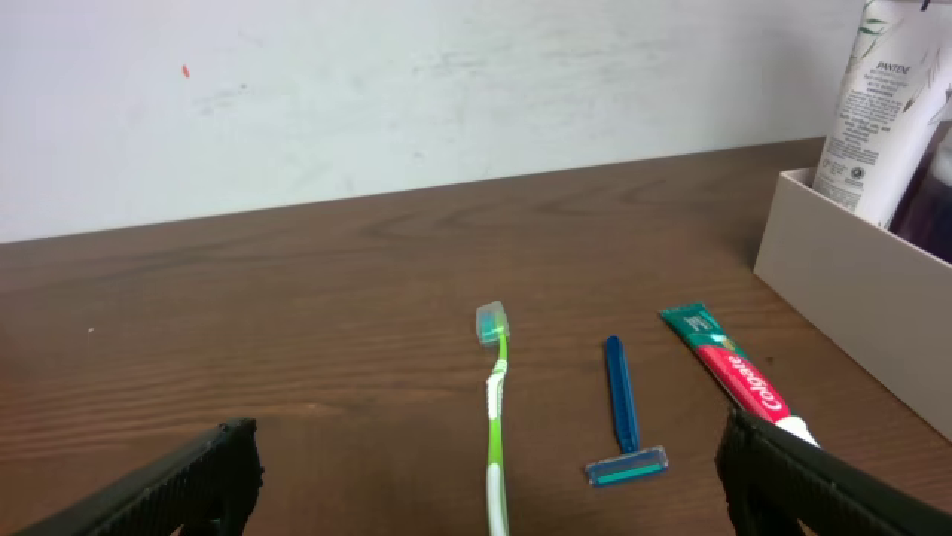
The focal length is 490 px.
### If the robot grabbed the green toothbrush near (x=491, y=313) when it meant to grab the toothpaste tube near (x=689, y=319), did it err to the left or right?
left

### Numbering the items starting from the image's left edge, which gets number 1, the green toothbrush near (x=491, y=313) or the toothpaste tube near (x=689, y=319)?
the green toothbrush

